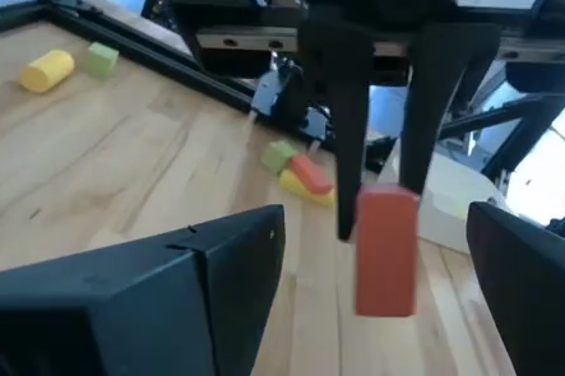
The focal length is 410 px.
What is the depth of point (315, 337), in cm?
35.2
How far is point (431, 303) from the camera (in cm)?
47.3
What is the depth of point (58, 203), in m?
0.33
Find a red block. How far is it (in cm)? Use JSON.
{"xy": [302, 166], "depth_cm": 53.1}
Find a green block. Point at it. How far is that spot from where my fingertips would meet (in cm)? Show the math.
Where the fingertips would meet: at (377, 223), depth ≈ 11.0 cm
Green block: at (101, 56), depth ≈ 50.4 cm
Ahead = object depth − fingertip depth = 50.4 − 11.0 = 39.4 cm
Right of the fingertips ≈ -30.3 cm
Down from the fingertips ≈ -13.5 cm
Total distance = √(ahead² + right² + down²) = √(39.4² + (-30.3)² + (-13.5)²) = 51.5 cm
